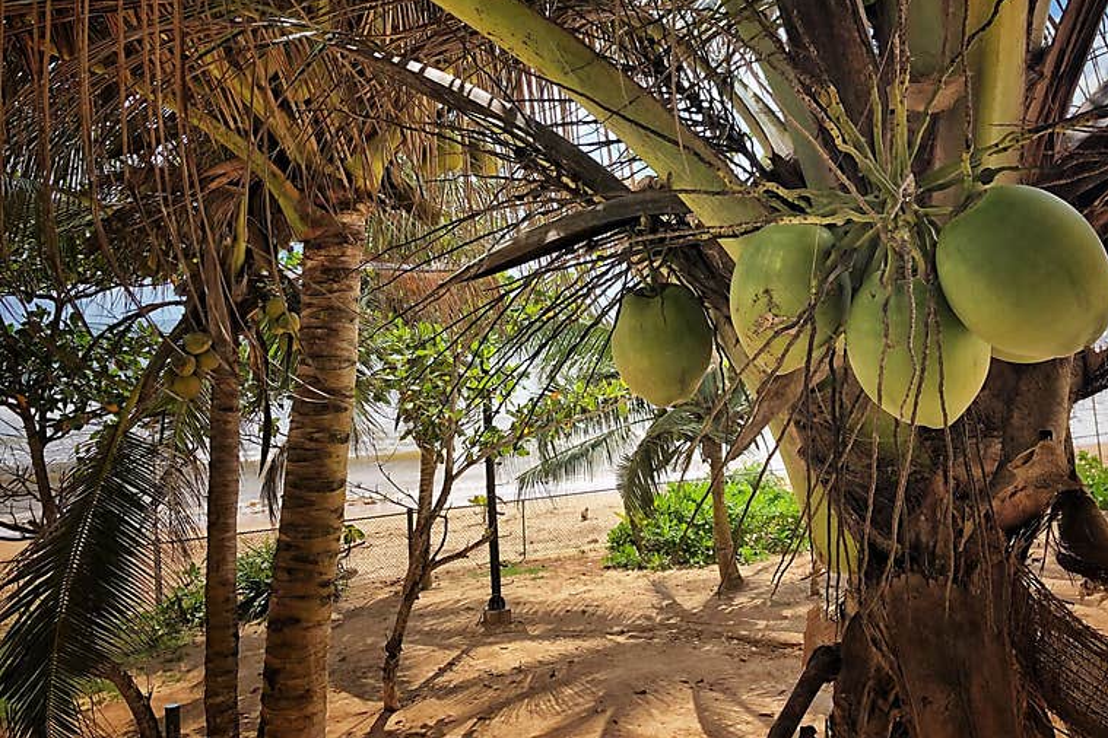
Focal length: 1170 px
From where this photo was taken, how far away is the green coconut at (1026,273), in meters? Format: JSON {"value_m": 1.428}
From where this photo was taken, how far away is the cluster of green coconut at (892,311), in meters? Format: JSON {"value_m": 1.486}
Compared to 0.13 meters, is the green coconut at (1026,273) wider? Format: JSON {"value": true}
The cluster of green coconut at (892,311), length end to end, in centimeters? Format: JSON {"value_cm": 63.7}
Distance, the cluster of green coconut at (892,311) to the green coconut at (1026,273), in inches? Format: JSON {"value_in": 6.6}
